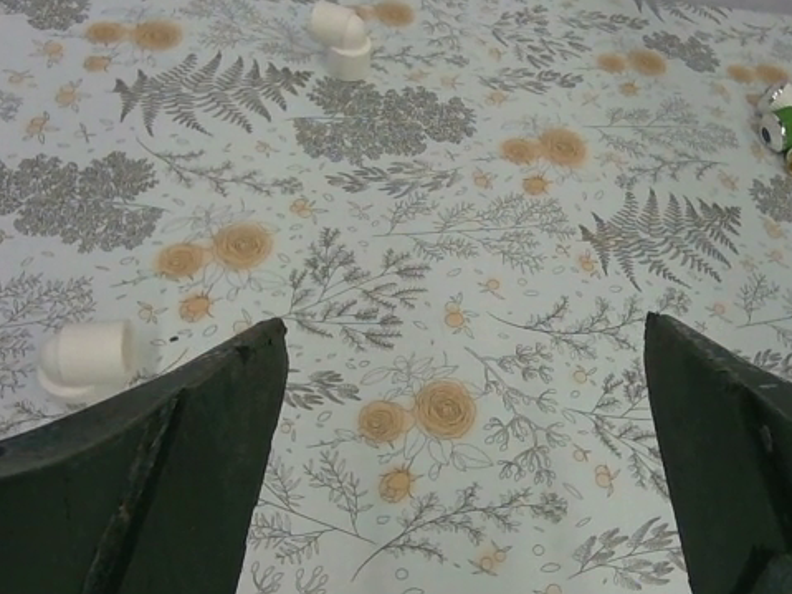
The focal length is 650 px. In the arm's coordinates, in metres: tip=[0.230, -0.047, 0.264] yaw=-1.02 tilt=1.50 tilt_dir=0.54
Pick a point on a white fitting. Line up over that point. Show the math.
White fitting: at (86, 364)
Spot straight below the gripper: (386, 562)
Gap right in the image ~ -0.165 m
Gap up in the image ~ 0.078 m
Image right, in the arm's axes = (cos(yaw), sin(yaw)) = (cos(-1.02), sin(-1.02)) = (0.523, -0.852)
Image up, in the arm's axes = (-sin(yaw), cos(yaw)) = (0.852, 0.523)
Move = gap right * image right + gap up * image up = -0.165 * (0.523, -0.852) + 0.078 * (0.852, 0.523) = (-0.020, 0.181) m
Goal = tip + move = (0.230, -0.047) + (-0.020, 0.181) = (0.210, 0.134) m
Length of the move = sqrt((-0.020)**2 + 0.181**2) = 0.182 m
Lined up to begin with (within 0.02 m)? 0.182 >= 0.02, so no
